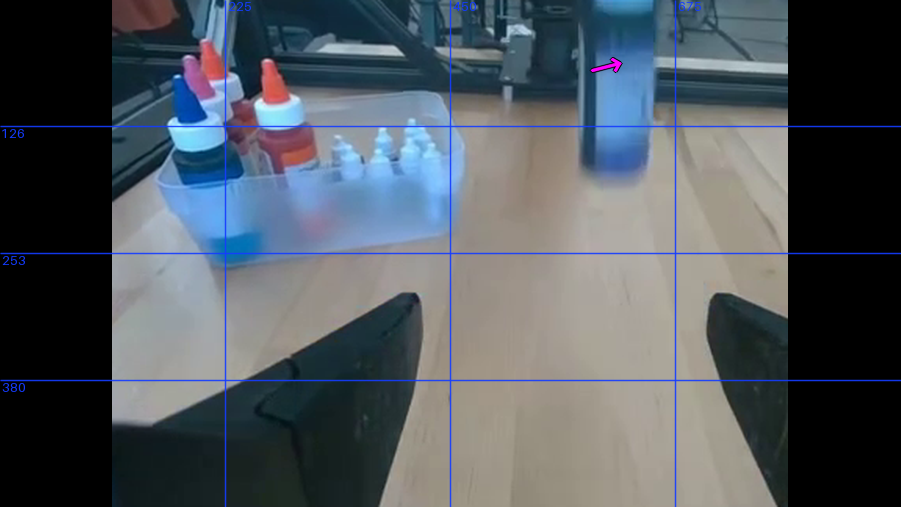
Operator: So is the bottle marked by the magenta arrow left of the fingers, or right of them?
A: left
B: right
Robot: B
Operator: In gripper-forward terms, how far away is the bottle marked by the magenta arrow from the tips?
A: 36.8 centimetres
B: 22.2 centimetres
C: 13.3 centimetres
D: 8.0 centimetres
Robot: C
